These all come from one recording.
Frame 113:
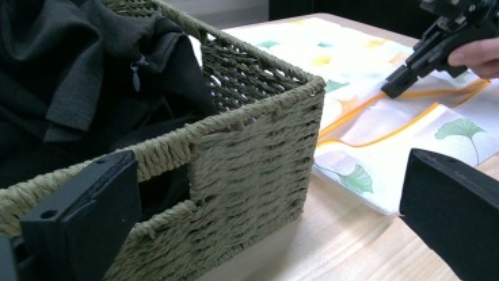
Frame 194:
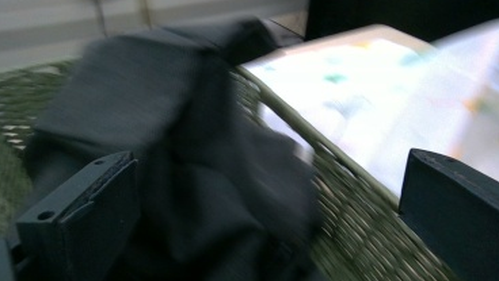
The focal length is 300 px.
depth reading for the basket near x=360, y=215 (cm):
23
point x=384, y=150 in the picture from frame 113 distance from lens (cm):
31
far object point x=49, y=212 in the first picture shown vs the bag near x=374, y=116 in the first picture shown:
bag near x=374, y=116 in the first picture shown
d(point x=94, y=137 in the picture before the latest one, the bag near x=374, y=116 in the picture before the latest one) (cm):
31
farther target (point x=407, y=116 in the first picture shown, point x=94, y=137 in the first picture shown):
point x=407, y=116 in the first picture shown
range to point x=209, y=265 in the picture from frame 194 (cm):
16
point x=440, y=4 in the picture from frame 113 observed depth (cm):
34
